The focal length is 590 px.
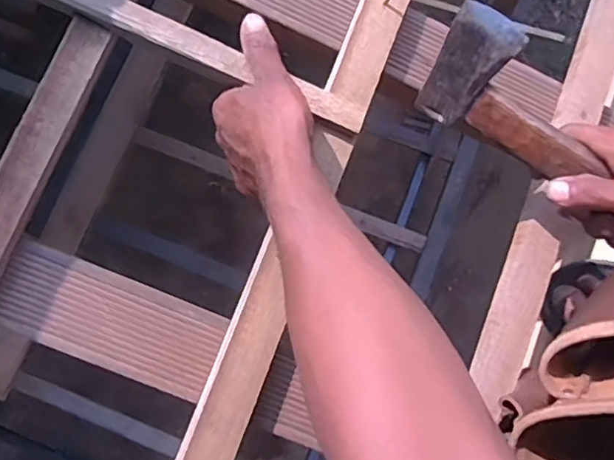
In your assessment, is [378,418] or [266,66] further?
[266,66]

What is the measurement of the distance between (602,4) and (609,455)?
0.401 meters

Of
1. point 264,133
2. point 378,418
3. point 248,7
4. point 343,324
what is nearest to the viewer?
point 378,418

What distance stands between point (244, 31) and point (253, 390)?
27.6 centimetres

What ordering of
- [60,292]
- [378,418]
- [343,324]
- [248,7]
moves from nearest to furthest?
[378,418]
[343,324]
[60,292]
[248,7]

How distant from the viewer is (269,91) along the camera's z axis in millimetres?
429

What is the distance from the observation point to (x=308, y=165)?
0.393 m

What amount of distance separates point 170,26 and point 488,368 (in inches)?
14.77

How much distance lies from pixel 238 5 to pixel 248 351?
0.963ft

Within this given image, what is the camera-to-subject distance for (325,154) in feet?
1.584

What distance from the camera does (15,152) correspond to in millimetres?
433

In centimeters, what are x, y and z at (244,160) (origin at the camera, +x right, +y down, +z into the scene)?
(-4.7, -5.2, 44.0)

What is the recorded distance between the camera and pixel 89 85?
1.490ft

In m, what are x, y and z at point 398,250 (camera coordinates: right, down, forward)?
(0.435, 0.097, 2.865)

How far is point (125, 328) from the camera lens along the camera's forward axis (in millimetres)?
464

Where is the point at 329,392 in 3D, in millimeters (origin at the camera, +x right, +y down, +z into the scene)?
(11, 80, 296)

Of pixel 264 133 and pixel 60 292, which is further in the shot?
pixel 60 292

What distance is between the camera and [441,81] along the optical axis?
0.463 meters

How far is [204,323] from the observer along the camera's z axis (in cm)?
47.7

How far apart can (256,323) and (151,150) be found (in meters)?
2.560

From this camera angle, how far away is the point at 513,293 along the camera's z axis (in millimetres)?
510

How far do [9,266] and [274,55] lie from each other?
25.6cm

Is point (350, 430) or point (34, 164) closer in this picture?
point (350, 430)
